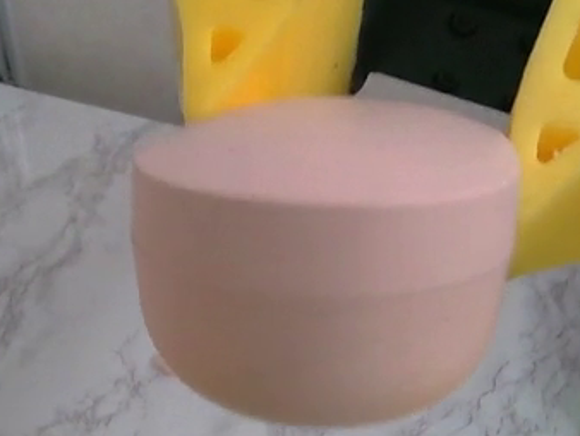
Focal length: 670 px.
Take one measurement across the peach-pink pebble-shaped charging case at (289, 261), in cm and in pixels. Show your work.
Actual size ≈ 3.5 cm
Edges: (136, 261), (508, 261)
Apparent size = 508 − 136 = 372 px
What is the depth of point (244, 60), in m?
0.093
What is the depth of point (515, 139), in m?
0.085
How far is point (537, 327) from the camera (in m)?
0.564
